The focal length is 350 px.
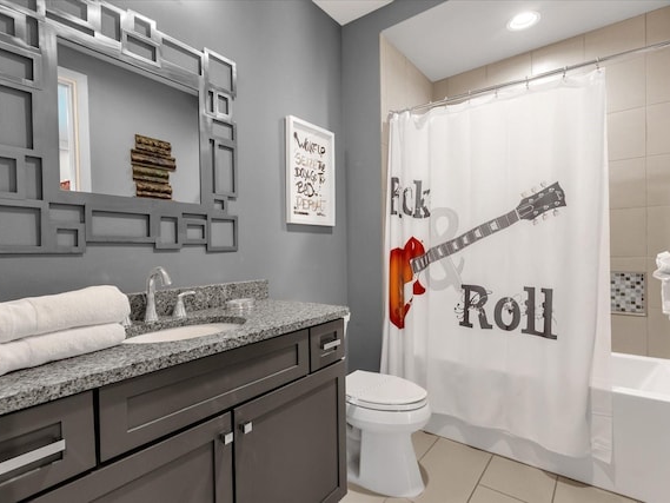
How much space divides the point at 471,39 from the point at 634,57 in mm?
957

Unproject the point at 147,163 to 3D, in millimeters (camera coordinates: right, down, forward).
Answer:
(-718, -339, 1345)

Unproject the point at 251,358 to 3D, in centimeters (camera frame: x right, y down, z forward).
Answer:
(-25, 32, 105)

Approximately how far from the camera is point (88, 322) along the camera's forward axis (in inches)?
33.1

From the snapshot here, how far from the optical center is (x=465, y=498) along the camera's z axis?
1.56m

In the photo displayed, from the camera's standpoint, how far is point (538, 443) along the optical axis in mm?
1719

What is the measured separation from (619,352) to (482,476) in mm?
1242

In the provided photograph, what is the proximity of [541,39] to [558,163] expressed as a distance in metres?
1.19

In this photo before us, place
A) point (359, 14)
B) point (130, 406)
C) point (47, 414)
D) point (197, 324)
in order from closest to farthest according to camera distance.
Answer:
point (47, 414) → point (130, 406) → point (197, 324) → point (359, 14)

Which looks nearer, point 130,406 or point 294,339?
point 130,406

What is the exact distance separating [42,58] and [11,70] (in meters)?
0.09

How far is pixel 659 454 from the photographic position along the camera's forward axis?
58.3 inches

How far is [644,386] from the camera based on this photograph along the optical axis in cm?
190

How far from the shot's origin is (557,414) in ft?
5.48

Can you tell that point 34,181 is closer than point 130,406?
No

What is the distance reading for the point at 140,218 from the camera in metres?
1.33

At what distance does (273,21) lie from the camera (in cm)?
186

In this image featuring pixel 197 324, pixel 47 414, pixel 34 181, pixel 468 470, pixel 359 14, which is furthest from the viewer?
pixel 359 14

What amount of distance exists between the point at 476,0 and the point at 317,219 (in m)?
1.51

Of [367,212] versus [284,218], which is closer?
[284,218]

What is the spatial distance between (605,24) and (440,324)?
2147 millimetres

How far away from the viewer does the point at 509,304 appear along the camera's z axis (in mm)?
1818

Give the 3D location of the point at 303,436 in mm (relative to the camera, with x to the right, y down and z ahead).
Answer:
(-112, 657, 1234)
